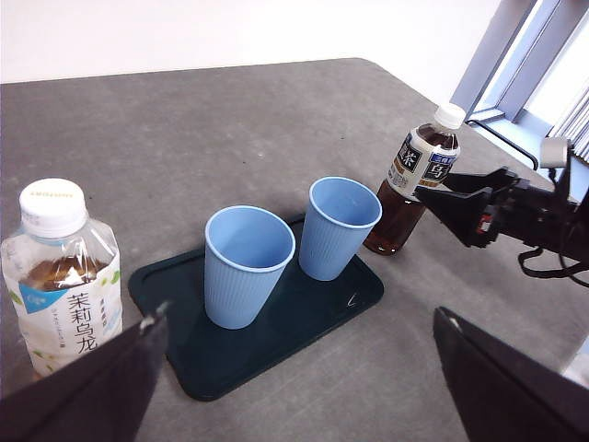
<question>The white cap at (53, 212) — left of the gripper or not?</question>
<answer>Yes.</answer>
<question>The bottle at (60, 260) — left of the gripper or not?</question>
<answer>Yes.</answer>
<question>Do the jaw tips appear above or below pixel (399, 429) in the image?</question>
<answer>In the image, the jaw tips are above pixel (399, 429).</answer>
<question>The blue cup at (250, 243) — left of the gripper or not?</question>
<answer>Yes.</answer>
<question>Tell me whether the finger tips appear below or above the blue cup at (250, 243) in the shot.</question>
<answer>The finger tips appear below the blue cup at (250, 243) in the shot.</answer>
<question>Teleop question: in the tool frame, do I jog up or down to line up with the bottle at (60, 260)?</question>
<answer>For pointing at the bottle at (60, 260), the required vertical shift in the gripper's frame is down.</answer>
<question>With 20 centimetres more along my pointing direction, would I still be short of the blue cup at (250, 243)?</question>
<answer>Yes.</answer>
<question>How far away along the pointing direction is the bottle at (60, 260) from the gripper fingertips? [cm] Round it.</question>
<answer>That'd be 11 centimetres.</answer>
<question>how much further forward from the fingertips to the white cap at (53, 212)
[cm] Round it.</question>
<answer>Around 10 centimetres forward.</answer>
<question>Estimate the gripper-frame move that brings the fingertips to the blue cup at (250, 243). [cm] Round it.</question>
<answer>Go 5 centimetres left, 10 centimetres down and 29 centimetres forward.</answer>
